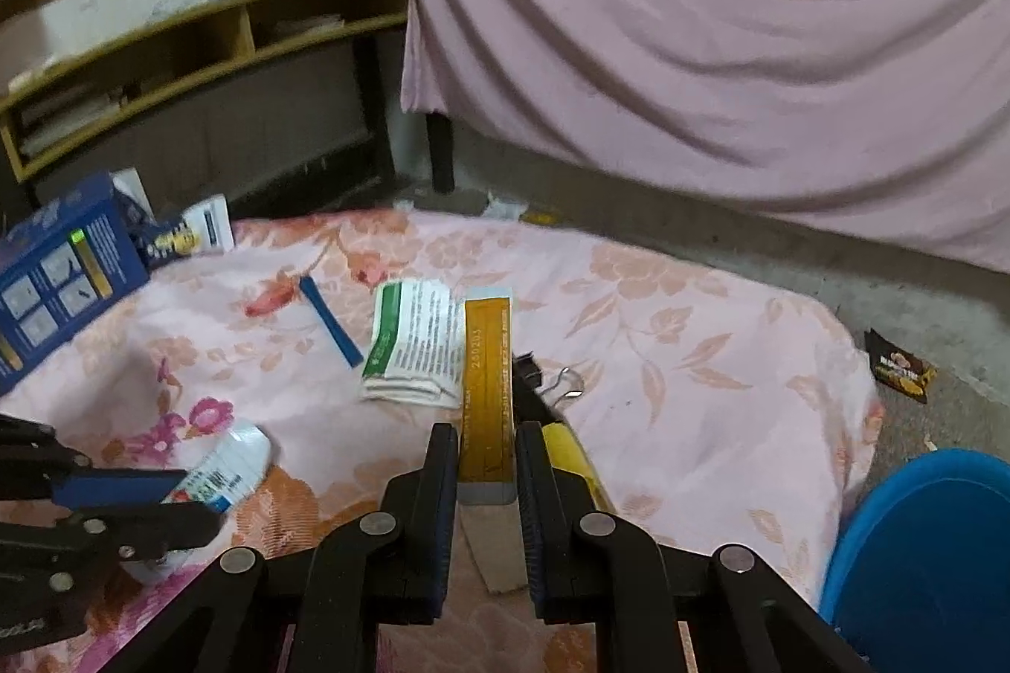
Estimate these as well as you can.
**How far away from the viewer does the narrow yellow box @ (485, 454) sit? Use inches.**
4.5 in.

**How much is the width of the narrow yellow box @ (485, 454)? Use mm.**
That'd be about 14 mm.

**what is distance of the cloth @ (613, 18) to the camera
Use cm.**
Looks like 74.0 cm.

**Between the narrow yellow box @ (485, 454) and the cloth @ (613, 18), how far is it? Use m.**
0.927 m

